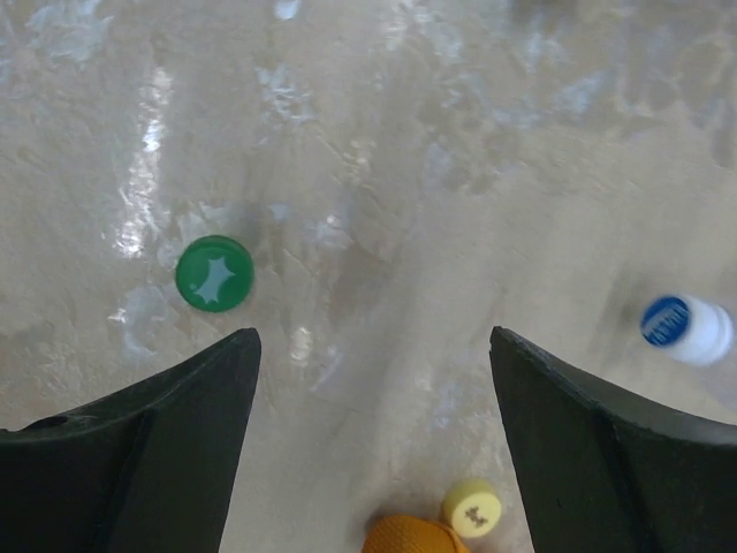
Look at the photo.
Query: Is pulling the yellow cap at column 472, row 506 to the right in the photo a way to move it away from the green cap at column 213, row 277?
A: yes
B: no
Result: A
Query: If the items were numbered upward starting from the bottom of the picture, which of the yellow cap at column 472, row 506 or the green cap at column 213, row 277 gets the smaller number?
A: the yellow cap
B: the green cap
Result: A
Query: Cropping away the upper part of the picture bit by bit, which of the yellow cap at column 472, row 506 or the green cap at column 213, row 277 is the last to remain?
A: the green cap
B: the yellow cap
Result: B
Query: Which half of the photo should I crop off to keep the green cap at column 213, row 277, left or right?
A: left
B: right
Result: B
